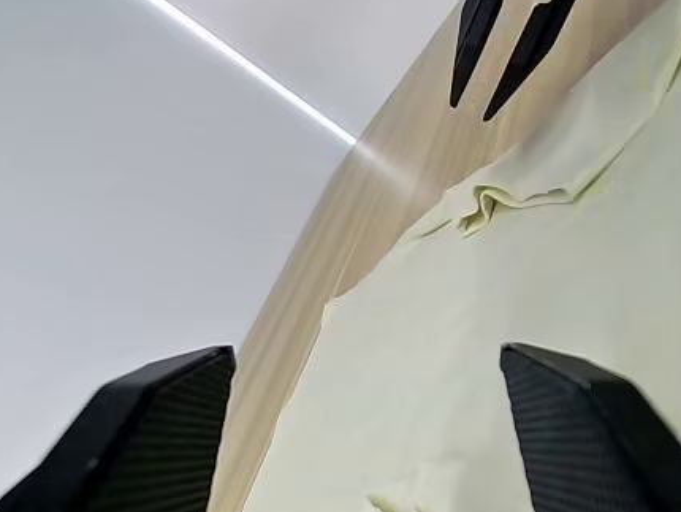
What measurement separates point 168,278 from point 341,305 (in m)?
0.36

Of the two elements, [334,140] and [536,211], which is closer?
[536,211]

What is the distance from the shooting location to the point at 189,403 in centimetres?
7.8

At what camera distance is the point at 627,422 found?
0.06m

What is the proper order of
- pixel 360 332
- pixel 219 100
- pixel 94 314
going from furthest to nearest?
1. pixel 219 100
2. pixel 94 314
3. pixel 360 332

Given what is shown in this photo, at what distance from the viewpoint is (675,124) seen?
0.24 metres

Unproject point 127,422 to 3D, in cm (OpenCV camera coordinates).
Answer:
(-2.9, 2.2, 6.3)

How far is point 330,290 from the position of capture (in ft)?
1.87

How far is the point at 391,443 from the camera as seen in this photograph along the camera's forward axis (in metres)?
0.28

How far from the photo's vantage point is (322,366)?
0.44 meters

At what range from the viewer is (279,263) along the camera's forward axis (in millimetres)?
830

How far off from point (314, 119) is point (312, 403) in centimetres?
70.6

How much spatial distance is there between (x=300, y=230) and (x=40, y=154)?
1.328 feet

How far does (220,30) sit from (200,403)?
1.00 metres

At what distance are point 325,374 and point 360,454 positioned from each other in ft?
0.41

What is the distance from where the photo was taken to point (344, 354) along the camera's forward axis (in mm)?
419

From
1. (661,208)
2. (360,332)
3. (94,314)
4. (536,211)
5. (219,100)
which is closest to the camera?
(661,208)

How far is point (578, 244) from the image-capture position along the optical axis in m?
0.24

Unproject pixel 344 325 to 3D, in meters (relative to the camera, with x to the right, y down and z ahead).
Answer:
(0.004, 0.067, 0.450)

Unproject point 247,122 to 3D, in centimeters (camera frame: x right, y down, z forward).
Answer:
(-17.1, -24.3, 91.7)

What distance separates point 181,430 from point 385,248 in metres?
0.44

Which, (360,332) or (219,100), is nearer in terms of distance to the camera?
(360,332)

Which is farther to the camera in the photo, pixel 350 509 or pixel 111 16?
pixel 111 16
